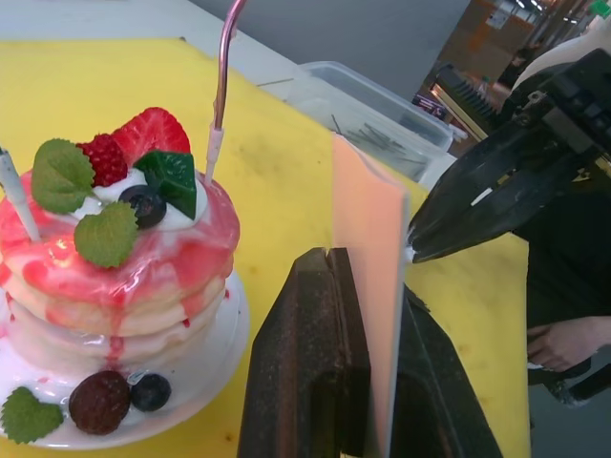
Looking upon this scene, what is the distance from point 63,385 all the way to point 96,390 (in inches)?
0.62

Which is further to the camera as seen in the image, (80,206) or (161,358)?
(161,358)

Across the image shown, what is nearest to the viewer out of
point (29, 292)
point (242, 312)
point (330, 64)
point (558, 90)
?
point (29, 292)

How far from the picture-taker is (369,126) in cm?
44.9

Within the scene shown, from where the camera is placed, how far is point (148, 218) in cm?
11.8

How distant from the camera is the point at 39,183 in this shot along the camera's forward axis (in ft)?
0.371

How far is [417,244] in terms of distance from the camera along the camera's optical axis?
0.126m

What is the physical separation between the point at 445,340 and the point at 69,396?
130 millimetres

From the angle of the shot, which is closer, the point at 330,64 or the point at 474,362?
the point at 474,362

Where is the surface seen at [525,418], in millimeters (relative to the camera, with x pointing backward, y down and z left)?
(-225, 117, -132)

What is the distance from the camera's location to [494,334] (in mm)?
270

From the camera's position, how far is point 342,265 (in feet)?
0.246

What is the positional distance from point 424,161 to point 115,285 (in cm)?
40.8

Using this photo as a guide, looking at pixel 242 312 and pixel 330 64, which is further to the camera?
pixel 330 64

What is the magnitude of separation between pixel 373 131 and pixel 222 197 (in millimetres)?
330

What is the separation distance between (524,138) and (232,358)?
151 mm

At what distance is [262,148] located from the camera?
0.339 meters

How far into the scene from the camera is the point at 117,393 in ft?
0.417

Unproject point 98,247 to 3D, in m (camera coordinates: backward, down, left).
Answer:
(-0.108, 0.006, 0.061)

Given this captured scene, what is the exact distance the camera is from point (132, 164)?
0.441ft

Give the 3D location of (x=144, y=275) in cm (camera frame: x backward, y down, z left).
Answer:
(-11.8, 1.5, 5.1)

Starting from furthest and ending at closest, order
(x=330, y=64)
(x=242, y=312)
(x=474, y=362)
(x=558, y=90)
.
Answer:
(x=330, y=64) → (x=474, y=362) → (x=242, y=312) → (x=558, y=90)

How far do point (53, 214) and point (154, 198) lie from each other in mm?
31
